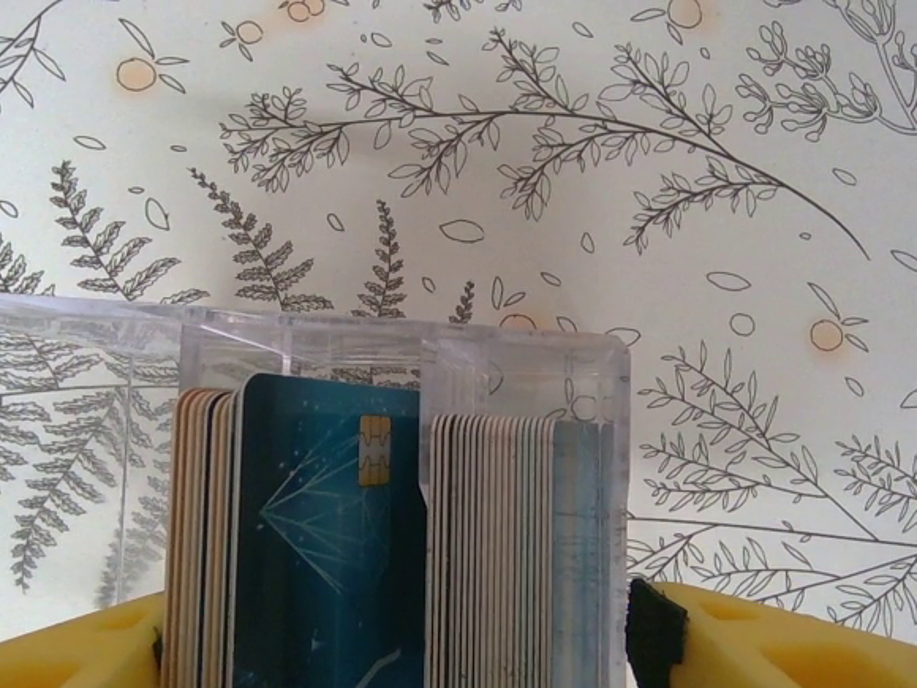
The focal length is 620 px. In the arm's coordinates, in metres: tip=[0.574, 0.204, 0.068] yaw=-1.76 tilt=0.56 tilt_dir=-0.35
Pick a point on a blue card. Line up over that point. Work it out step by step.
Blue card: at (328, 636)
Where the gripper would land: (423, 614)
Gap right in the image ≈ -0.014 m
Gap up in the image ≈ 0.002 m
Image right, in the arm's axes = (cos(yaw), sin(yaw)) = (cos(-1.76), sin(-1.76)) = (-0.188, -0.982)
Image up, in the arm's axes = (-sin(yaw), cos(yaw)) = (0.982, -0.188)
Move = gap right × image right + gap up × image up = -0.014 × (-0.188, -0.982) + 0.002 × (0.982, -0.188) = (0.005, 0.013) m
Target = tip + move = (0.574, 0.204) + (0.005, 0.013) = (0.579, 0.217) m
Distance to move = √(0.005² + 0.013²) = 0.014 m
Already lined up (within 0.02 m)? 0.014 < 0.02, so yes
